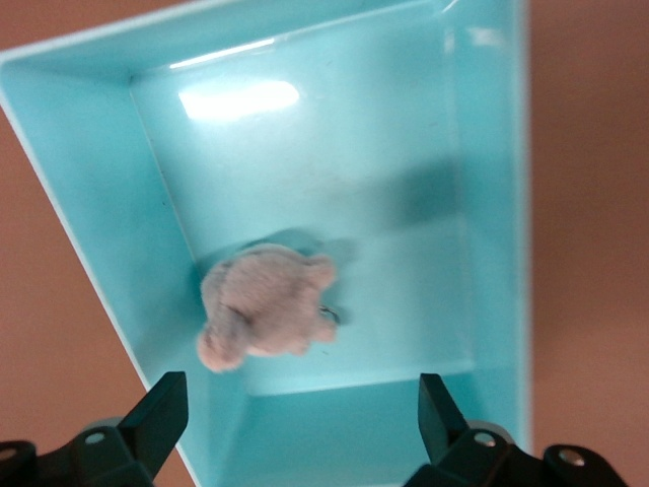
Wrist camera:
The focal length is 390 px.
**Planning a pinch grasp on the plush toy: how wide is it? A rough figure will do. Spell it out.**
eight centimetres

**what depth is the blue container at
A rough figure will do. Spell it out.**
twenty-eight centimetres

